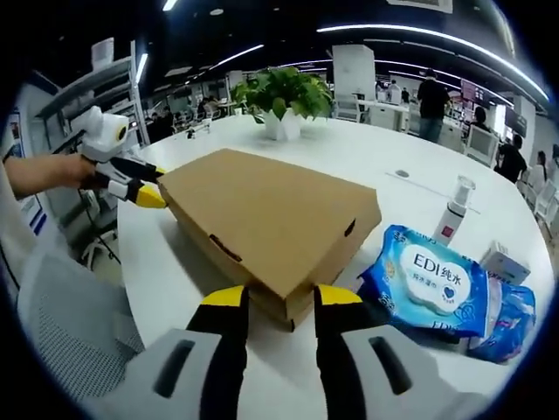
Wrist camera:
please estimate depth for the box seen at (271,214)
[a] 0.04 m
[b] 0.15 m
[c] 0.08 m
b
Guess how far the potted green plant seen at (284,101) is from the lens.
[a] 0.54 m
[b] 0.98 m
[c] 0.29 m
a
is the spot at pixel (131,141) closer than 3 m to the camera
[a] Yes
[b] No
a
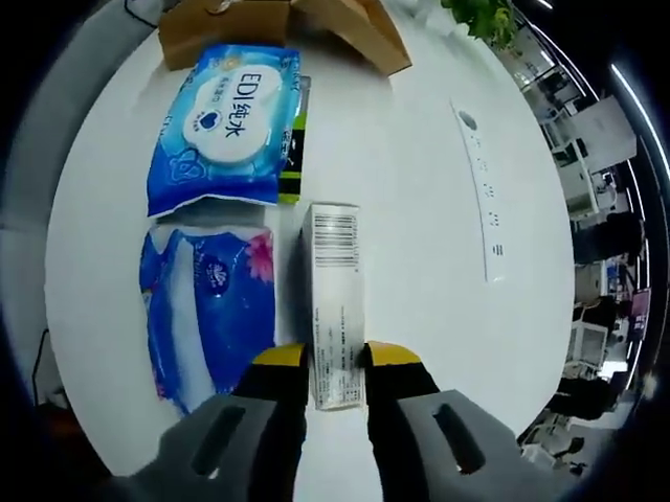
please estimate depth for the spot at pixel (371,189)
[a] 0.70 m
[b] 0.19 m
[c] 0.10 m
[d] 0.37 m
b
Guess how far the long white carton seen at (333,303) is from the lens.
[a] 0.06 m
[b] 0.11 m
b
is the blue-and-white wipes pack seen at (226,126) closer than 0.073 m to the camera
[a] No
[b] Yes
a
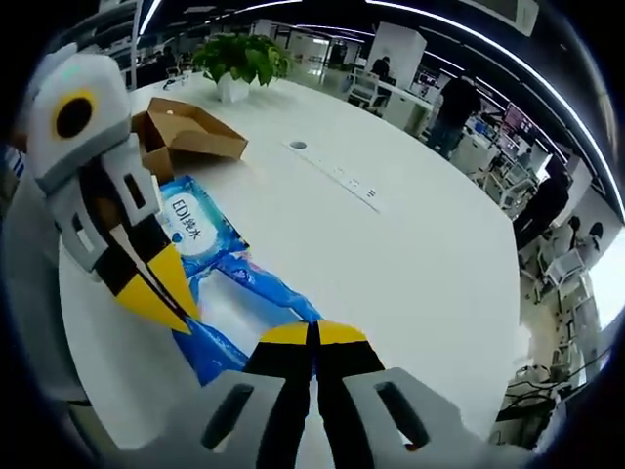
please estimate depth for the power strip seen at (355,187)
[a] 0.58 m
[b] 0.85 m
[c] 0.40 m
c
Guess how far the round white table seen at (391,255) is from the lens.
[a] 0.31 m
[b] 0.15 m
a
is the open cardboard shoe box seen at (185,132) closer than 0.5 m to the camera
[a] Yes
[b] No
a
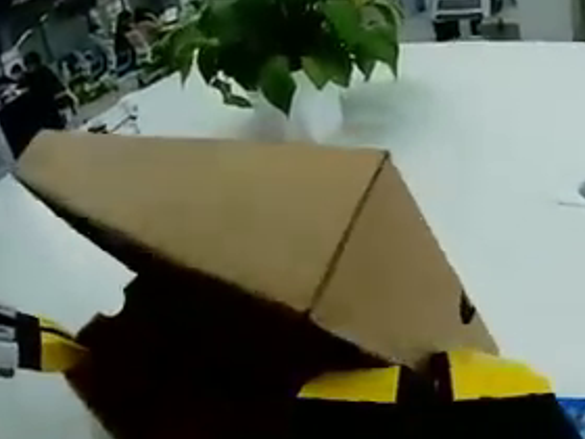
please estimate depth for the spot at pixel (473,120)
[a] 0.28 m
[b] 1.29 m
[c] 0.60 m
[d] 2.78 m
c
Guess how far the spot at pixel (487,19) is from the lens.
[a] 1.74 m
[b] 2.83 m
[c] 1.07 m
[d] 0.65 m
b
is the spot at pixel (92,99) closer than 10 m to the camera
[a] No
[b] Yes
b
